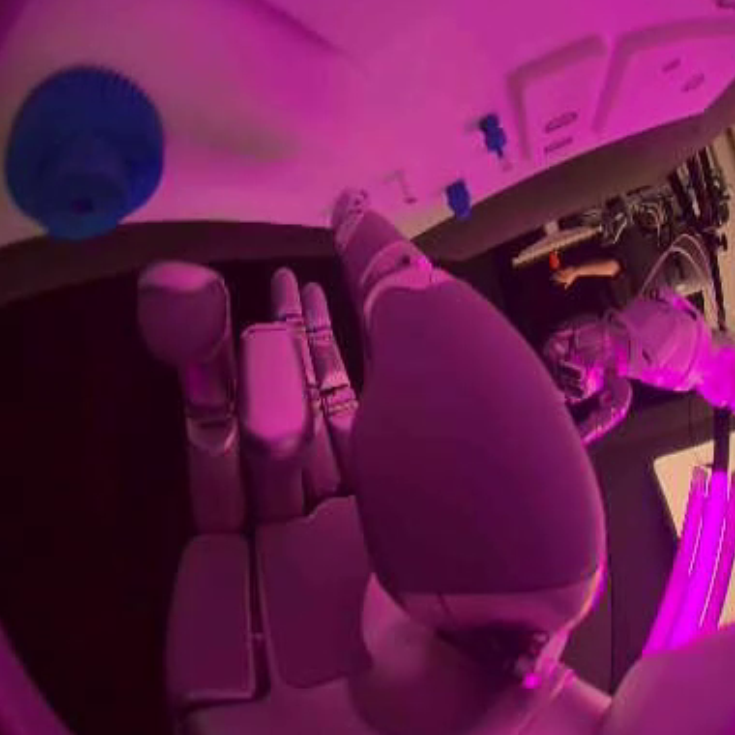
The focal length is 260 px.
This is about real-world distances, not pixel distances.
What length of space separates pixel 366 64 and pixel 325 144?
44 millimetres

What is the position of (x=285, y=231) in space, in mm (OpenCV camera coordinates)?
(-74, -95, 210)

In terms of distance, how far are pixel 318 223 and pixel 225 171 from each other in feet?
0.329

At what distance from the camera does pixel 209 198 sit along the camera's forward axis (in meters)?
0.112

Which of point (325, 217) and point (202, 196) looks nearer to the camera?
point (202, 196)

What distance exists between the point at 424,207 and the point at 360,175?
4.19 inches

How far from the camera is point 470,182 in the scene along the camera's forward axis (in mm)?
197

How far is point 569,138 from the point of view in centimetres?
12.8

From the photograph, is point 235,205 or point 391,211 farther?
point 391,211

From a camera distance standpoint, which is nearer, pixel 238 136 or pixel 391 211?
pixel 238 136

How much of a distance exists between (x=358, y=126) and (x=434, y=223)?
0.206 m

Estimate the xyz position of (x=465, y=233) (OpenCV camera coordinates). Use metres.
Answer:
(0.157, -0.173, 0.376)

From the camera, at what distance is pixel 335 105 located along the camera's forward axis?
86 mm

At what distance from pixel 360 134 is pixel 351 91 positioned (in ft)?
0.095

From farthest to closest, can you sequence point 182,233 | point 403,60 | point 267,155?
1. point 182,233
2. point 267,155
3. point 403,60

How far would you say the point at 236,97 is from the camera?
65 mm

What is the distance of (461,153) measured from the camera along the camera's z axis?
14.7cm

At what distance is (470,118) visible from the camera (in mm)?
112

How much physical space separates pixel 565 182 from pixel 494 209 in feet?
0.349

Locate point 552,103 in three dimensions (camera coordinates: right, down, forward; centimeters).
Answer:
(10.3, -11.9, 9.1)

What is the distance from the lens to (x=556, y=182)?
236 mm

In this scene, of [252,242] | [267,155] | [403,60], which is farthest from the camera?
[252,242]

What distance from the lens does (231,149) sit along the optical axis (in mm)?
88
